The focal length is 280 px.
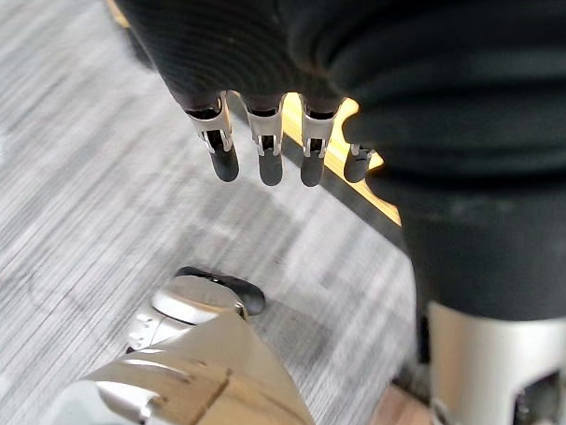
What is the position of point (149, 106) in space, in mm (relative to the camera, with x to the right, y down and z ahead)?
(-266, -212, 584)

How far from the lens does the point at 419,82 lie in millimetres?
50

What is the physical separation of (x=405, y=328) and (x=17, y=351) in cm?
73.7

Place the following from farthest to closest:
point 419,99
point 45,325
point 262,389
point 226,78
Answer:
1. point 45,325
2. point 262,389
3. point 226,78
4. point 419,99

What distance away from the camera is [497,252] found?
0.166 feet

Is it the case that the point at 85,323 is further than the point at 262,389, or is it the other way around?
the point at 85,323

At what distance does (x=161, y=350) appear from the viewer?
0.553 ft

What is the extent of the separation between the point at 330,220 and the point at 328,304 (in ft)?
0.581

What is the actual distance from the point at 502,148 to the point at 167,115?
631 millimetres

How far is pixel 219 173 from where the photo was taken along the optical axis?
6.90 inches

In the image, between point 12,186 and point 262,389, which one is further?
point 12,186

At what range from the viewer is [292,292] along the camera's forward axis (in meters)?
0.575

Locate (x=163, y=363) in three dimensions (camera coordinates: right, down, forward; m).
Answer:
(-0.064, 0.081, 0.150)

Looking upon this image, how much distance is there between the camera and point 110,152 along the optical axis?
557 millimetres

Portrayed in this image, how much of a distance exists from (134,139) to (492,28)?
24.67 inches

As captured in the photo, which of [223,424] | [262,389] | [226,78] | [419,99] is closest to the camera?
[419,99]

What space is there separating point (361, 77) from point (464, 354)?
0.062 meters

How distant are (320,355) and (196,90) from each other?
58.4 cm

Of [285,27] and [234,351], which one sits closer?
[285,27]

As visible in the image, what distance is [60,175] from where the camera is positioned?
1.761 feet

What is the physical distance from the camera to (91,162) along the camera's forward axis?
0.549 m

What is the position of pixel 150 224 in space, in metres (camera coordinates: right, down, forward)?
(-0.252, 0.024, 0.545)

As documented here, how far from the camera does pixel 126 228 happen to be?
1.763 ft
